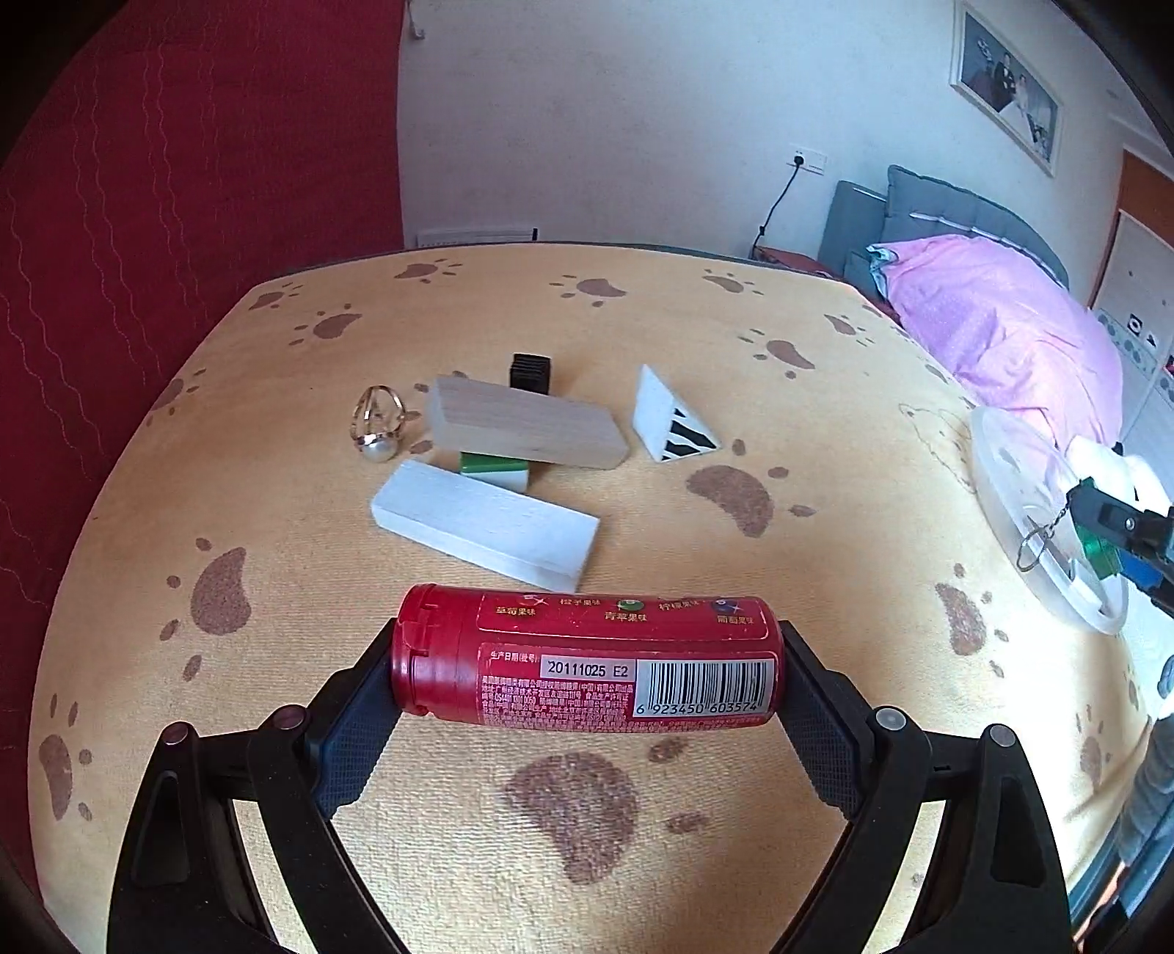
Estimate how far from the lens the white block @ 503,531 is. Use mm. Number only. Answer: 168
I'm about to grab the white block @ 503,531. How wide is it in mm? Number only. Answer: 32
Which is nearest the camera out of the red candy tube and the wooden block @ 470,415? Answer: red candy tube
